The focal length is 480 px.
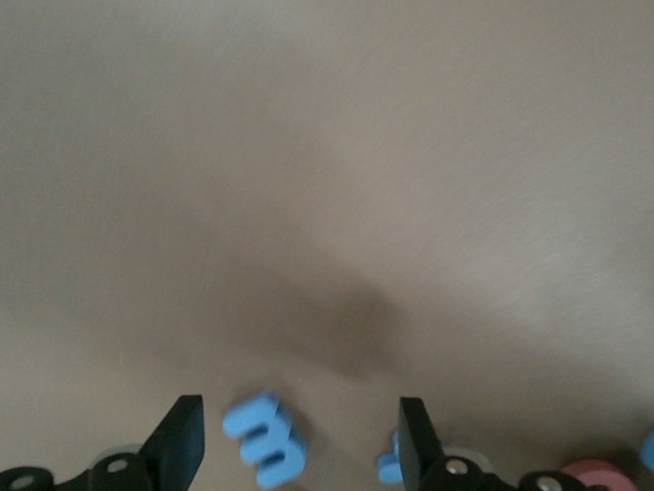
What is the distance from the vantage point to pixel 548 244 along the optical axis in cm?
17.9

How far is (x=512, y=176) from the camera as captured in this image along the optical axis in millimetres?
175

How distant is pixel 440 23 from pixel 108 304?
167mm

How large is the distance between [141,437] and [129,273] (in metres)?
0.07

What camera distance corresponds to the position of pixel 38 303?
0.20m

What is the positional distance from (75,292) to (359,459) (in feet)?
0.45

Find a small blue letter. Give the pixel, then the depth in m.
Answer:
[390, 465], 0.190 m

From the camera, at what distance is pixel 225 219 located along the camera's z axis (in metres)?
0.18

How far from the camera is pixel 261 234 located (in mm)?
185

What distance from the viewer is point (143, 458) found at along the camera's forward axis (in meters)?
0.12

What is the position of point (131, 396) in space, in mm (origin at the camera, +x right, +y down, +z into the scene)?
(-83, 64, 201)

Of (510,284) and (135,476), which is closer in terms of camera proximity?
(135,476)

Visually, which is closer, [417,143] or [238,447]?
[417,143]

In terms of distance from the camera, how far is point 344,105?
6.88 inches

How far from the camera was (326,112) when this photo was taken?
17.5 cm

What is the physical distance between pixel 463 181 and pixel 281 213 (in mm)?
70

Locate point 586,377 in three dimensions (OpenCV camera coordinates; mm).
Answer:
(104, 53, 187)

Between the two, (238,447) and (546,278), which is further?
(238,447)
